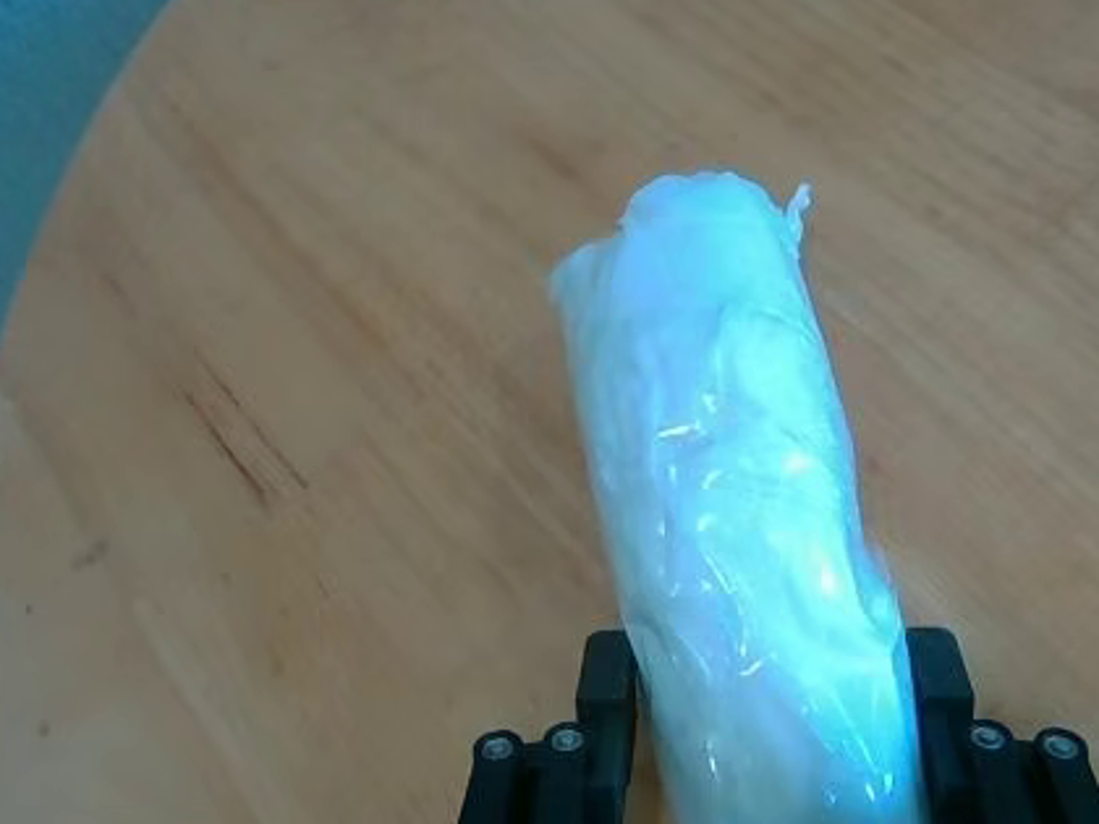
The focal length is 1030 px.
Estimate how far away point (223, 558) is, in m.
0.219
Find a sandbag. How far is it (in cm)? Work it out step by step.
Position in the image: (736, 537)
Edges: (615, 579), (863, 526)
Size in the image = √((863 − 615)² + (579 − 526)²) = 254 px
Real size ≈ 4.1 cm
Depth = focal length × real size / size in the image = 1030 × 4.1 / 254 = 16.6 cm
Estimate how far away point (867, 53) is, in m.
0.252
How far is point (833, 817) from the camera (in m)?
0.143
